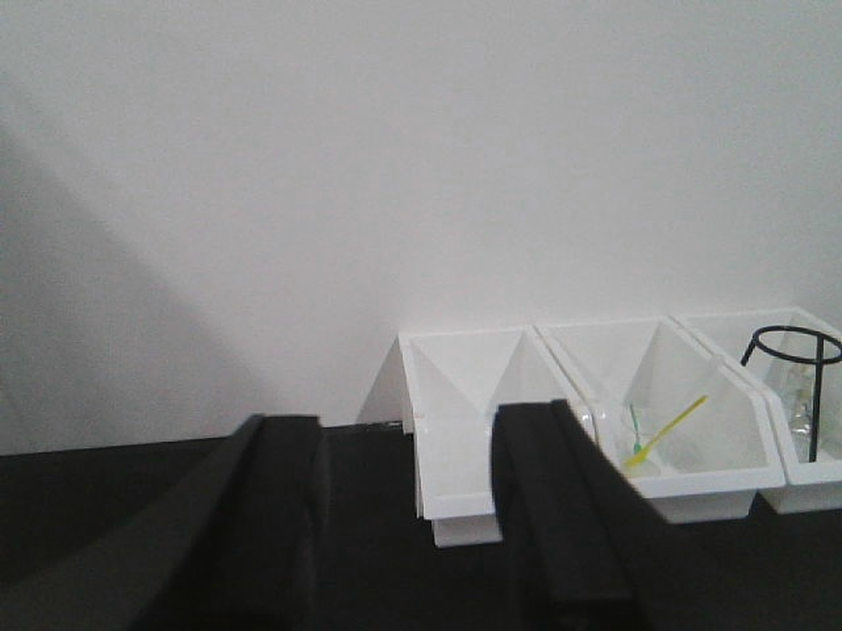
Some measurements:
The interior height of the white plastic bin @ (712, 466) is 99mm.
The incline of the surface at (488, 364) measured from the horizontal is 87°.
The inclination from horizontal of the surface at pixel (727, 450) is 79°.
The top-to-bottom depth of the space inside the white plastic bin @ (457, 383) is 107mm.
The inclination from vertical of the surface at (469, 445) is 87°.
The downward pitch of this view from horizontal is 24°.
